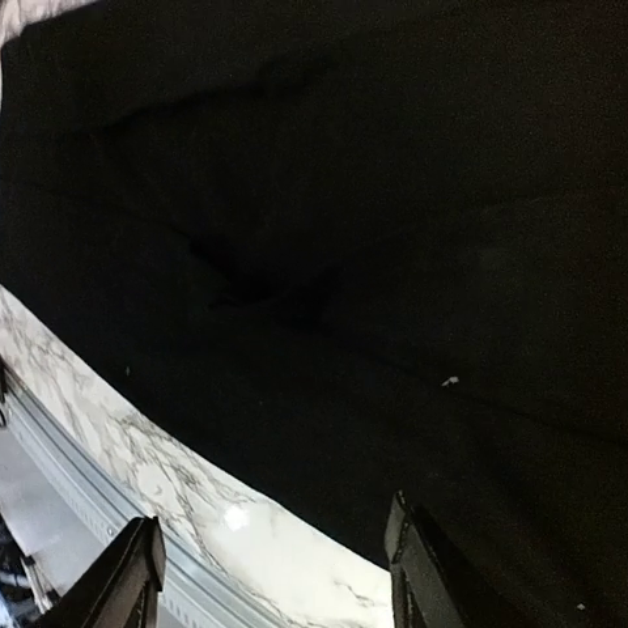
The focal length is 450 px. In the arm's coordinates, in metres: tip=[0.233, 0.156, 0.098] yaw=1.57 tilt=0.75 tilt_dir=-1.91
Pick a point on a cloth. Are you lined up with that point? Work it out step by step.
Cloth: pixel (376, 196)
Spot straight below the gripper: (421, 405)
Offset right in the picture ≈ -0.024 m
Offset up in the picture ≈ 0.076 m
Picture right, in the arm's axes = (cos(yaw), sin(yaw)) = (cos(1.57), sin(1.57)) = (0.001, 1.000)
Picture up, in the arm's axes = (-sin(yaw), cos(yaw)) = (-1.000, 0.001)
Move = offset right × picture right + offset up × picture up = -0.024 × (0.001, 1.000) + 0.076 × (-1.000, 0.001) = (-0.076, -0.024) m
Target = tip + move = (0.233, 0.156) + (-0.076, -0.024) = (0.157, 0.132) m
Length of the move = √((-0.076)² + (-0.024)²) = 0.080 m
Lined up (within 0.02 m)? 0.080 ≥ 0.02, so no
